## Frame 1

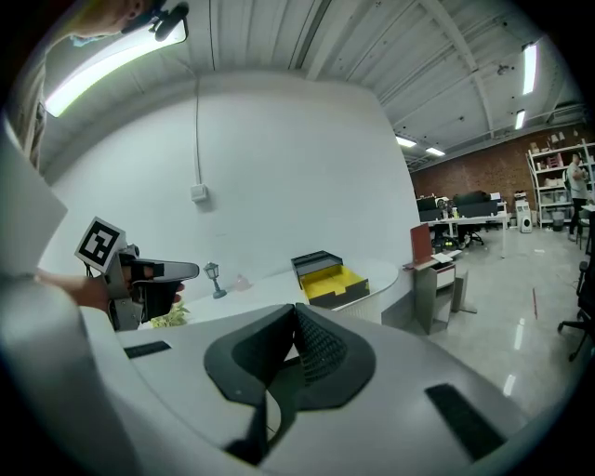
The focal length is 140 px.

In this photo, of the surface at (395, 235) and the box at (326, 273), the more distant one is the surface at (395, 235).
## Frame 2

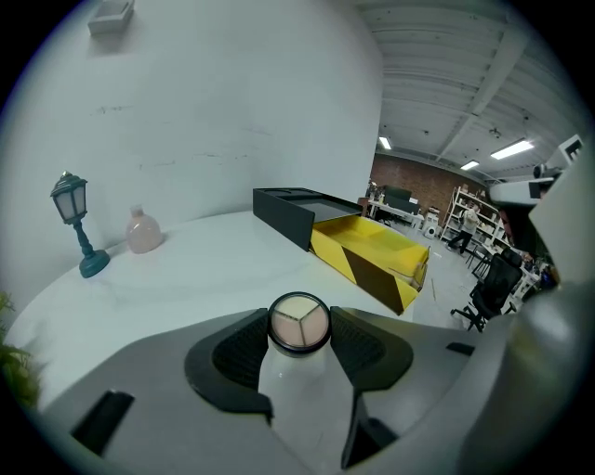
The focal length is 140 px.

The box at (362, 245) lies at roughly 322mm from the camera.
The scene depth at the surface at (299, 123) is 485mm.
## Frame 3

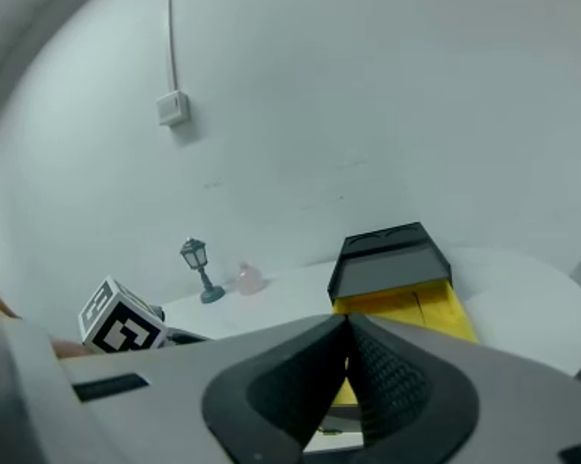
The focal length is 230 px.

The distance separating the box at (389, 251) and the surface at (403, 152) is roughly 311mm.
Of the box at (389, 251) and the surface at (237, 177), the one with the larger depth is the surface at (237, 177).
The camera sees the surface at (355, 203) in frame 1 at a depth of 1043mm.
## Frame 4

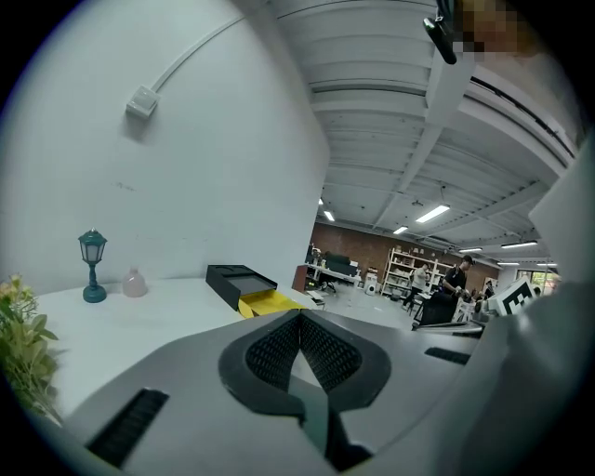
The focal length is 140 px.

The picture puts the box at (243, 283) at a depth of 528mm.
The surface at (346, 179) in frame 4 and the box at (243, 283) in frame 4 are 3152mm apart.
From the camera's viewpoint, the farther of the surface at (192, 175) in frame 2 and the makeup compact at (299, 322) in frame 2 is the surface at (192, 175) in frame 2.
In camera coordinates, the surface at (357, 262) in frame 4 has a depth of 5160mm.
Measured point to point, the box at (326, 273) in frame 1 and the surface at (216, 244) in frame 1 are 631mm apart.
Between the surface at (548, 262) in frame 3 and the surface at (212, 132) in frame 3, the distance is 1331mm.
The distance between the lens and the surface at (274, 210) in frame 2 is 332mm.
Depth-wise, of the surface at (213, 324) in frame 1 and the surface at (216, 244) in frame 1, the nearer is the surface at (213, 324) in frame 1.
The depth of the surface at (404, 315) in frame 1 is 1222mm.
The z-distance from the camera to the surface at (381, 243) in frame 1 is 1128mm.
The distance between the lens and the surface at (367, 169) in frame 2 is 1344mm.
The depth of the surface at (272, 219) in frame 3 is 698mm.
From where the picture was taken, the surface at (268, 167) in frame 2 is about 478mm away.
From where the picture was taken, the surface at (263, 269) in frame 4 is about 1102mm away.
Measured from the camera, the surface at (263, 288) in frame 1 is 662mm away.
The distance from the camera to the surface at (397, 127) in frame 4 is 1183mm.
